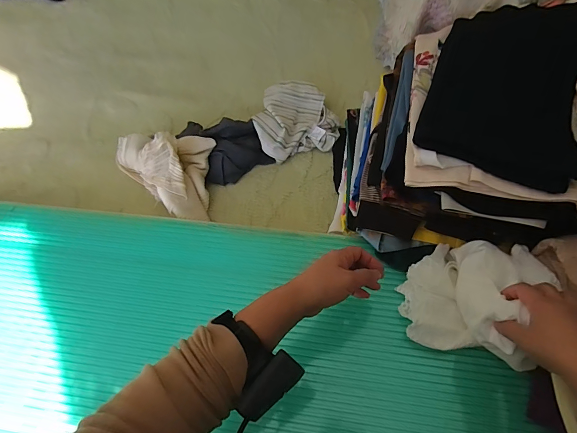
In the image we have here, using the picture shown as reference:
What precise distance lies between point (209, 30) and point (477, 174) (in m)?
0.931

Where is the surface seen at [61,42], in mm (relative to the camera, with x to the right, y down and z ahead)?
(-644, -498, 1025)

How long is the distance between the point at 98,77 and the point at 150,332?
714 millimetres

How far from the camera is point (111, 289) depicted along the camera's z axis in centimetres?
59.7

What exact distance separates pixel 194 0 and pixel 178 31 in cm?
16.0

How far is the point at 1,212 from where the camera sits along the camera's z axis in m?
0.706

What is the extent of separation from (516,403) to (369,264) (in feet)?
0.889

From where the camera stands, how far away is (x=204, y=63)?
0.981 m

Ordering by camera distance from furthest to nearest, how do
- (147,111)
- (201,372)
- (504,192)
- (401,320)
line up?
1. (147,111)
2. (401,320)
3. (504,192)
4. (201,372)

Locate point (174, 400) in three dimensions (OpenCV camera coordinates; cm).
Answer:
(-10.2, 16.7, 31.8)

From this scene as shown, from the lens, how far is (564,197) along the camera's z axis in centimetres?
38.7

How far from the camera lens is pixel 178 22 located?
108.4 cm

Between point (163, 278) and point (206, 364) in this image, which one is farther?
point (163, 278)

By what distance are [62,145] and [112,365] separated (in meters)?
0.566

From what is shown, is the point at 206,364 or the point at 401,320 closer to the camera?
the point at 206,364

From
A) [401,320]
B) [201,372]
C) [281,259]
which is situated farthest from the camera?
[281,259]

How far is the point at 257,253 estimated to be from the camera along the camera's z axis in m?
0.617

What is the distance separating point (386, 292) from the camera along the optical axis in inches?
20.68

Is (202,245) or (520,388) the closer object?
(520,388)

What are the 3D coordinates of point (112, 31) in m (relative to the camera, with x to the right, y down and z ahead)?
(-0.527, -0.557, 1.068)

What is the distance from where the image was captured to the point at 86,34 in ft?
3.465

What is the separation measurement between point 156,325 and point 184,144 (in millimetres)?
356

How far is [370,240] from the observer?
551 millimetres
